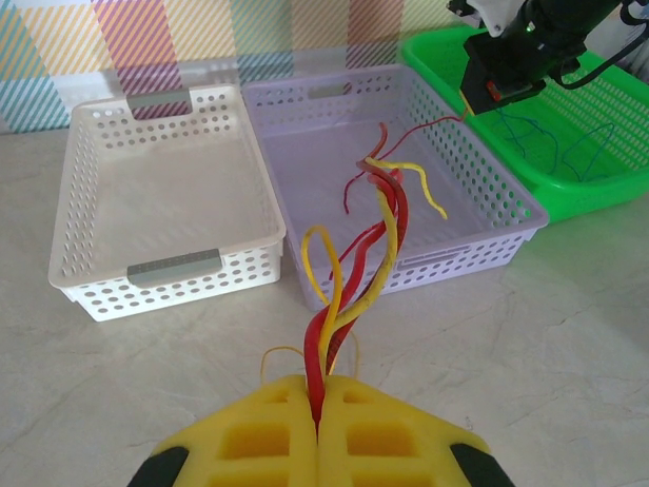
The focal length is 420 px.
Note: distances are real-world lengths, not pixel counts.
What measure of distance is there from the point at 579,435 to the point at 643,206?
1.138 feet

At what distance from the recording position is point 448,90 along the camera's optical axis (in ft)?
1.738

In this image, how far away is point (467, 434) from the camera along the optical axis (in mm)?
67

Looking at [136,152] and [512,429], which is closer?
[512,429]

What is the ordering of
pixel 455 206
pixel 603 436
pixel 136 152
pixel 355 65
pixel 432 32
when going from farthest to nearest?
pixel 355 65 → pixel 432 32 → pixel 136 152 → pixel 455 206 → pixel 603 436

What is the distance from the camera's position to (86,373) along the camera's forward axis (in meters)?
0.373

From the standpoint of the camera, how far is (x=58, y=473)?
320mm

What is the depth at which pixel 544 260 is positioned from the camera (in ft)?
1.573

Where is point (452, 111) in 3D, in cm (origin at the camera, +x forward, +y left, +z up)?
(52.4, -16.1, 16.7)

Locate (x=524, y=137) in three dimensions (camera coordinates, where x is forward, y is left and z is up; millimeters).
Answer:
(625, -300, 159)

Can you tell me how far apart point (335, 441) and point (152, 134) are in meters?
0.582

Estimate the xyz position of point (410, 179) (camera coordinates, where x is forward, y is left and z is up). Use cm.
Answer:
(55.9, -11.5, 8.5)

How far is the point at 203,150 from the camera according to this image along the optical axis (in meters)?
0.583

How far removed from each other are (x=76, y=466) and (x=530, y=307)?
446mm

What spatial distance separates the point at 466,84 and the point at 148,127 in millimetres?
406

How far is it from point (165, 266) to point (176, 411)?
0.417 feet

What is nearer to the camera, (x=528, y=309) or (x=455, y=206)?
(x=528, y=309)

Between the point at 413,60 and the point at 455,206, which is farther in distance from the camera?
the point at 413,60

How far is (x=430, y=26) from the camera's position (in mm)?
670

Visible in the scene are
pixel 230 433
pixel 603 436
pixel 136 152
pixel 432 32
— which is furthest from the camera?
pixel 432 32

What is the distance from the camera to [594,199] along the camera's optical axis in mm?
449

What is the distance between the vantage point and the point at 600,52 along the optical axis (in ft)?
2.638

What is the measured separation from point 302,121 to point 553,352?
439mm
